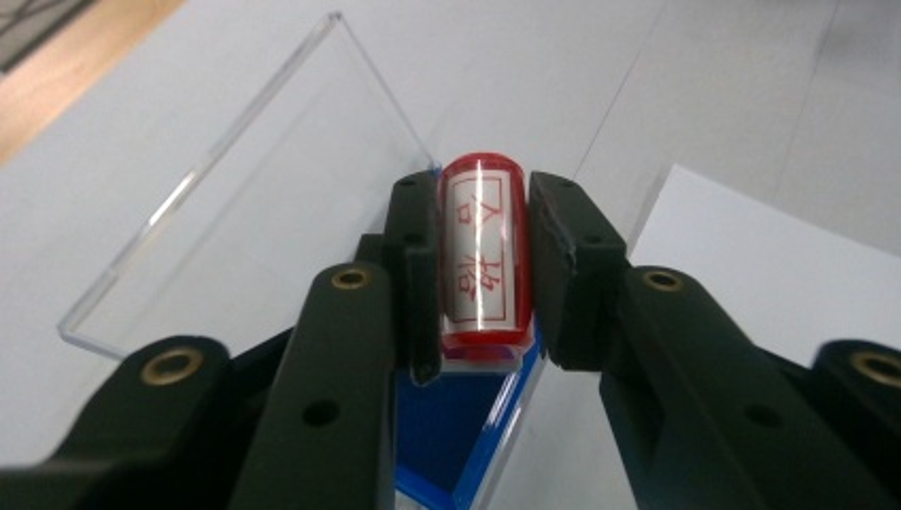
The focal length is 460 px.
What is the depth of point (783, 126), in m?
0.245
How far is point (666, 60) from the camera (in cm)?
27.0
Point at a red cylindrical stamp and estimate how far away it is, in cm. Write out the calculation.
Location: (485, 281)
Edges: (480, 153), (489, 359)
Apparent size = sqrt((489 - 480)^2 + (359 - 153)^2) = 206 px
True size ≈ 4.8 cm
Depth = focal length * true size / apparent size = 460 * 4.8 / 206 = 10.7 cm
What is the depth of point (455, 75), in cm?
27.4
